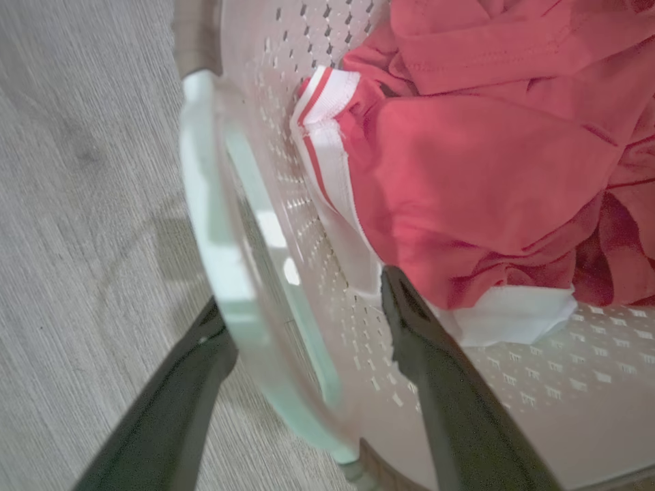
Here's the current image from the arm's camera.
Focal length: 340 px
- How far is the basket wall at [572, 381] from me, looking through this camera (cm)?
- 14.6 cm
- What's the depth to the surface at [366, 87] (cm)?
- 16.8 cm
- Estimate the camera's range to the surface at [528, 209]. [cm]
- 17.3 cm
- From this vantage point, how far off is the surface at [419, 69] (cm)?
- 16.3 cm
